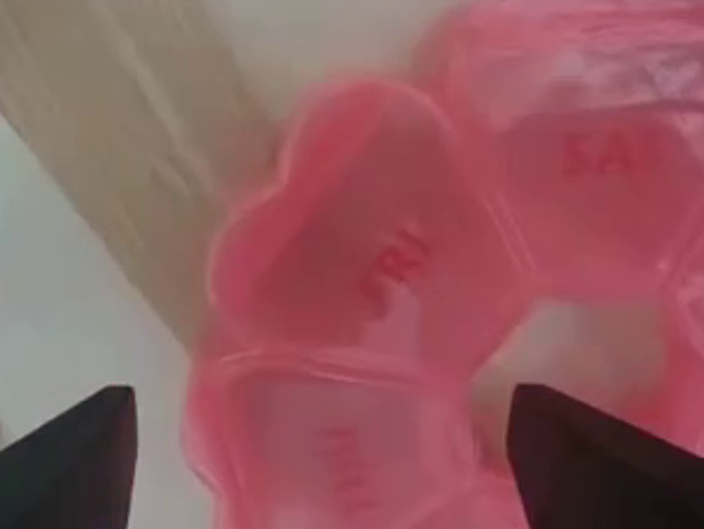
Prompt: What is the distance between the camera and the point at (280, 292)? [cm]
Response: approximately 11.5cm

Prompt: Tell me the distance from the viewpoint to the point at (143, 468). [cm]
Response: approximately 14.4cm

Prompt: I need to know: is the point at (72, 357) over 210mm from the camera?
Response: no

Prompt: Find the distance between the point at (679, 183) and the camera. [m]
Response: approximately 0.116m

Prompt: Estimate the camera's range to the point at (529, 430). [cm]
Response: approximately 10.3cm

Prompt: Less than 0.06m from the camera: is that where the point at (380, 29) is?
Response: no

